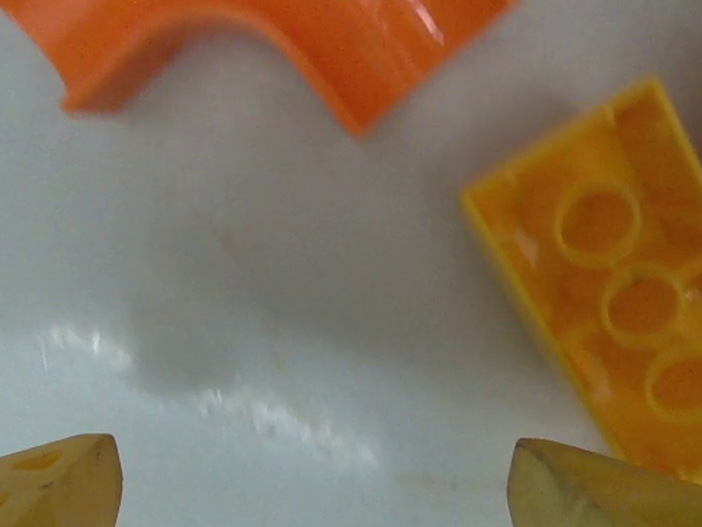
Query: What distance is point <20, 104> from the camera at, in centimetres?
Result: 10.0 cm
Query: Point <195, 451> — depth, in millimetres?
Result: 119 mm
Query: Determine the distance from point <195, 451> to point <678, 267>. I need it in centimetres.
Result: 9.8 cm
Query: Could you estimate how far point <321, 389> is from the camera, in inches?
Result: 4.6 in
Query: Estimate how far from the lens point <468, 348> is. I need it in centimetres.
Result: 11.5 cm
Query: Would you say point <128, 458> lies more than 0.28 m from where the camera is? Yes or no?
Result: no
